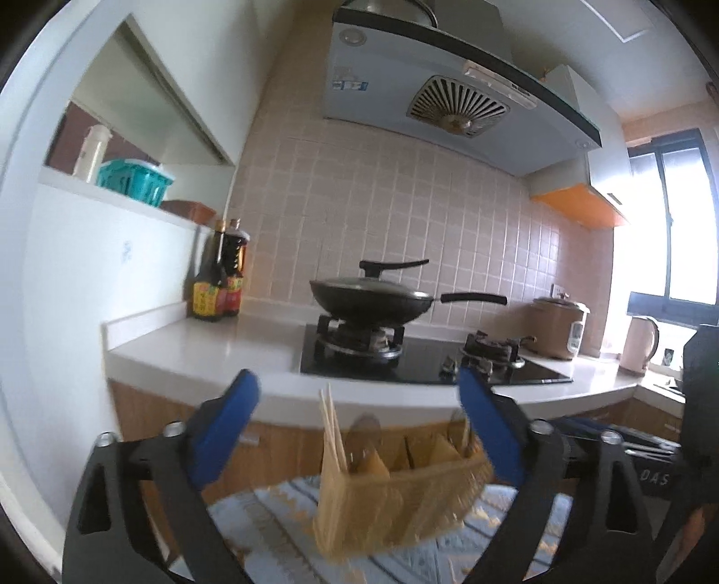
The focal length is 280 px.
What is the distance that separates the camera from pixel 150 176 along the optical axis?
0.451 metres

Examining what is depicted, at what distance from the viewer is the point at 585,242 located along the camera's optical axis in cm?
114.4

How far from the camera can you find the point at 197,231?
2.130ft

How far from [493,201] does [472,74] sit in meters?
0.645

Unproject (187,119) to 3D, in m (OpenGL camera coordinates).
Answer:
(-0.423, 0.440, -0.476)

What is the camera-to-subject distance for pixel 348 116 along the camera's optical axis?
85.8 cm

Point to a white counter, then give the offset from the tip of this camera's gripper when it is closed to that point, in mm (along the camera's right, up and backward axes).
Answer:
[201, 351], offset (-286, -63, -308)

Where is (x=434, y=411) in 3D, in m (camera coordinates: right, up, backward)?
(0.119, -0.178, -0.398)

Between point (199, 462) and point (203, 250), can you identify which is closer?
point (199, 462)

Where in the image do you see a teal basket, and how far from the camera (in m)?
(135, 182), 0.425 m

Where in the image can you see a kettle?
(640, 343)

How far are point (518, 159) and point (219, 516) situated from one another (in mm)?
1345

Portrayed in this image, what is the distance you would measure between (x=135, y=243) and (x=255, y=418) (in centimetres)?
37.7

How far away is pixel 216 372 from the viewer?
37.2cm

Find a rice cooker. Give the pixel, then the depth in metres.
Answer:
(560, 328), 0.879 metres

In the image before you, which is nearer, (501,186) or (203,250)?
(203,250)

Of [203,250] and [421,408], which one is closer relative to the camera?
[421,408]

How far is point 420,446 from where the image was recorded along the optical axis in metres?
0.268

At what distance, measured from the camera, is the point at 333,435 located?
8.60 inches

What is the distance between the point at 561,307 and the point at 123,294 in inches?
52.25

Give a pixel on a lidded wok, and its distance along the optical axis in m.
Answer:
[372,302], 0.573 m

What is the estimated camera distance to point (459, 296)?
652 millimetres
